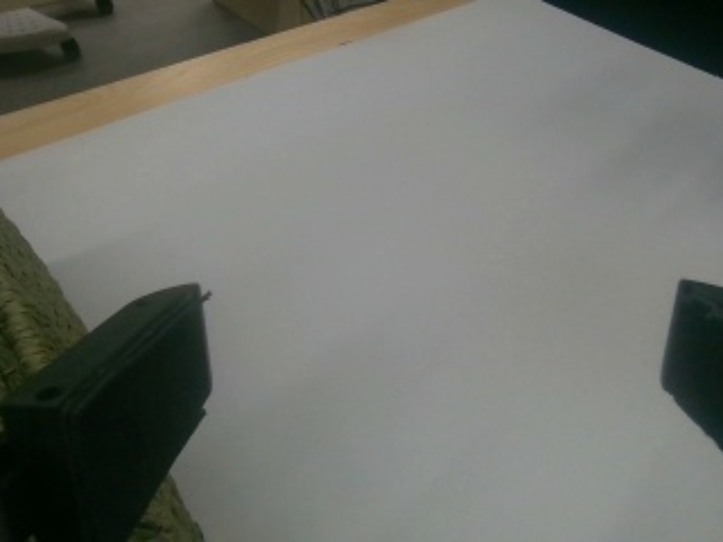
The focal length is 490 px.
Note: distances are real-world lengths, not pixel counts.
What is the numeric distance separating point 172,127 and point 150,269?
0.497 ft

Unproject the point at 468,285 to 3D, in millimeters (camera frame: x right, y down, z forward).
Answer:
(67, 9, 300)

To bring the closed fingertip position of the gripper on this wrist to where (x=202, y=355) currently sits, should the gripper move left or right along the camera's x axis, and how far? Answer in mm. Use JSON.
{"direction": "left", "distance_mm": 42}

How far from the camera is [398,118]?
418 millimetres

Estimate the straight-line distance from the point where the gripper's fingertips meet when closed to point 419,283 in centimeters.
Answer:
18.8

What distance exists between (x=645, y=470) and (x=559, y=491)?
0.151ft

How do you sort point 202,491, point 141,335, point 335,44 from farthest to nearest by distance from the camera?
point 335,44
point 202,491
point 141,335

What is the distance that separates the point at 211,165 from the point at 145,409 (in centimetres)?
32.2

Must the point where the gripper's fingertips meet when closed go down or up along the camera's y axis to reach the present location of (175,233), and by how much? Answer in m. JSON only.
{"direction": "up", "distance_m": 0.031}

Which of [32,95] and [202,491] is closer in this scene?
[202,491]

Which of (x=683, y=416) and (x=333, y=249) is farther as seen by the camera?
(x=333, y=249)

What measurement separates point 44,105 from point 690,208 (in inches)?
21.28

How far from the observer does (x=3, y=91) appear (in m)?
1.50

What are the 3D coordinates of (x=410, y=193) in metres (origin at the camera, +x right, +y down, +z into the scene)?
(0.036, -0.057, 0.355)

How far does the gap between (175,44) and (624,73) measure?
166.8cm

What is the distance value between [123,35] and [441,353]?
1953mm

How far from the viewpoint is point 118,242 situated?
1.028ft

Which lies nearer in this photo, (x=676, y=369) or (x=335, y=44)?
(x=676, y=369)

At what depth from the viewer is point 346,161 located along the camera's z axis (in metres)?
0.38

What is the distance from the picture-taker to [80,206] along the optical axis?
0.33 m

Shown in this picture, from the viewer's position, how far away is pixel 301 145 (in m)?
0.39

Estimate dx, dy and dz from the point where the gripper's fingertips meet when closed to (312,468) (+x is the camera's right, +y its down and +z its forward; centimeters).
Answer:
(-3.7, 8.3, 11.3)

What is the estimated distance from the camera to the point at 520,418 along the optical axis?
0.801 feet

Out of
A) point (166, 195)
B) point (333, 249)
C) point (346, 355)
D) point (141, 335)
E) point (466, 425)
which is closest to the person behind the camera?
point (141, 335)

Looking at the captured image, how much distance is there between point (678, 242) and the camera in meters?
0.33

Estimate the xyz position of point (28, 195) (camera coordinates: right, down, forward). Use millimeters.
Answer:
(-224, -51, 339)

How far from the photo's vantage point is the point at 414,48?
0.51 metres
